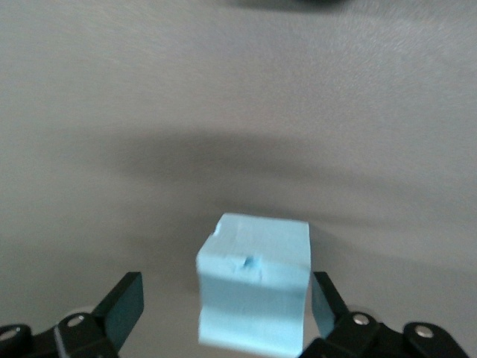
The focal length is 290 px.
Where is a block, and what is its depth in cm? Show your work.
Position in the image: (254, 265)
Endpoints: (199, 279), (306, 290)
Size in the image = √((306 - 199)² + (290 - 279)²) = 108 px
True size ≈ 5.5 cm
Distance = focal length × true size / size in the image = 290 × 5.5 / 108 = 14.8 cm
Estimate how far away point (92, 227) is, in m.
0.233
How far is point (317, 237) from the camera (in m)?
0.202
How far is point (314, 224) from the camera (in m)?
0.200
